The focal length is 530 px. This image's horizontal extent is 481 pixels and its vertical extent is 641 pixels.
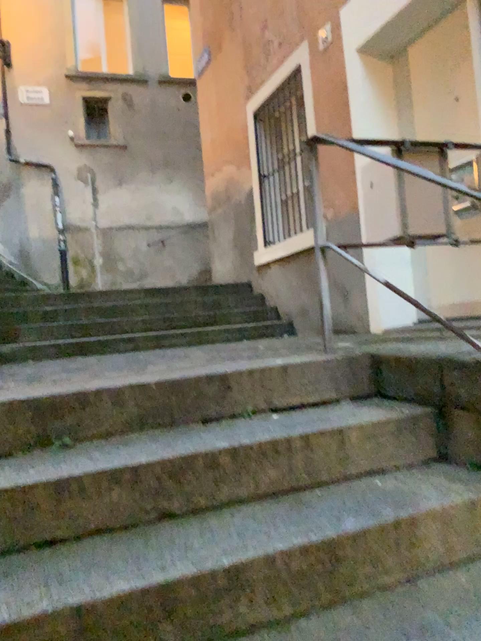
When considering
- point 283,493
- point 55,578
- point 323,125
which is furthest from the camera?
point 323,125

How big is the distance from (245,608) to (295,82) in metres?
4.54

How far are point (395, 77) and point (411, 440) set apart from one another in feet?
10.3

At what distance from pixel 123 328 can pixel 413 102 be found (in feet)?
9.87

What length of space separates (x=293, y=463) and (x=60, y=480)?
0.65 meters

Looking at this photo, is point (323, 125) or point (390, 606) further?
point (323, 125)

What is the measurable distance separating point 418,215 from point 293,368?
104 cm

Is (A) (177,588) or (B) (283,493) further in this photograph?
(B) (283,493)

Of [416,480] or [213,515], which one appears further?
[416,480]

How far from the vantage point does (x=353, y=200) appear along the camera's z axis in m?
4.32

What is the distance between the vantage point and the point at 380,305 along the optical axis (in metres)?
3.67

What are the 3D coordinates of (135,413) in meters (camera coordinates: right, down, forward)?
(-0.33, 0.32, 1.71)

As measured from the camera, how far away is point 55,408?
1.62m

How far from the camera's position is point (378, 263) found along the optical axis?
3.78 meters

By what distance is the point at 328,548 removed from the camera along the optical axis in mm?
1252

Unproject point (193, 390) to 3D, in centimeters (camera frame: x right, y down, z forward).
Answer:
(-16, 26, 178)

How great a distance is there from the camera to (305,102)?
4.53m

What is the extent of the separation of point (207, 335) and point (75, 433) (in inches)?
125

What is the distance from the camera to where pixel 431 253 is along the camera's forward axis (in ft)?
12.0

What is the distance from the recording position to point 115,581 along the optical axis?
1105mm

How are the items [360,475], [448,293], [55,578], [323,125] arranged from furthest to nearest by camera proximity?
1. [323,125]
2. [448,293]
3. [360,475]
4. [55,578]

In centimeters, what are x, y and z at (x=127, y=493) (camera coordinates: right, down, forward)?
(-29, 47, 138)

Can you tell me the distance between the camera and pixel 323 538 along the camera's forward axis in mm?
1283
